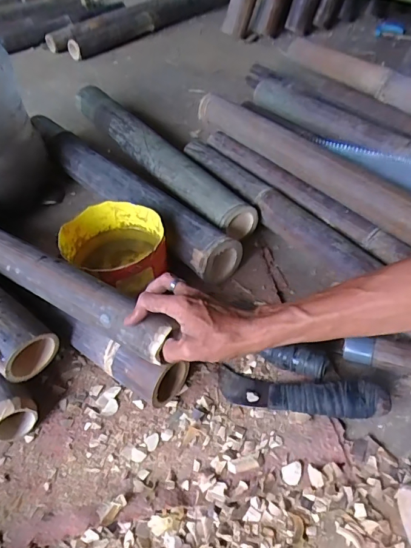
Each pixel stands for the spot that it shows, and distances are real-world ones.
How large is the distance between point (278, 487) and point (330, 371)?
157 millimetres

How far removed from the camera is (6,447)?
1.632 feet

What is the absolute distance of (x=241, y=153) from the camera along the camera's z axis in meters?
0.812

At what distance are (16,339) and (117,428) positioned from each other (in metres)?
0.162

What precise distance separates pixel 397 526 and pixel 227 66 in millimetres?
1144

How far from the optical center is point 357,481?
459 millimetres

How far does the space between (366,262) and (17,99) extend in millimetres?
634

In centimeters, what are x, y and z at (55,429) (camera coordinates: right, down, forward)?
(-18.5, 19.1, 51.0)

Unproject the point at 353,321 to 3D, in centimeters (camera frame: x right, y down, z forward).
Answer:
(13.1, 4.2, 36.7)

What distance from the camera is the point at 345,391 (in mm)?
482

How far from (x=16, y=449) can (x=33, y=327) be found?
0.489 feet

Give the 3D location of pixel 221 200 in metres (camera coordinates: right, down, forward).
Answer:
(0.027, -0.121, 0.686)

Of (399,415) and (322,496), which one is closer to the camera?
(322,496)

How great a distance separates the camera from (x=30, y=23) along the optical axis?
1.388 meters

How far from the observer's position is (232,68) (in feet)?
3.857

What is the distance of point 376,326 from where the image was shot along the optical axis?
0.364 meters

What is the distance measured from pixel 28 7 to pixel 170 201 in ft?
4.134

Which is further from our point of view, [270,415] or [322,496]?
[270,415]

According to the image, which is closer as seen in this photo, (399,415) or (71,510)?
(71,510)

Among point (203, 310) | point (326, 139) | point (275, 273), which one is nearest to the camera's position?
point (203, 310)

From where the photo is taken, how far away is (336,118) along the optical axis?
0.780 meters

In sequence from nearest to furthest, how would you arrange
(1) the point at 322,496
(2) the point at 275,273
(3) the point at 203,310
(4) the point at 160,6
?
(3) the point at 203,310
(1) the point at 322,496
(2) the point at 275,273
(4) the point at 160,6

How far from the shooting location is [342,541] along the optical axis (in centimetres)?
42.6
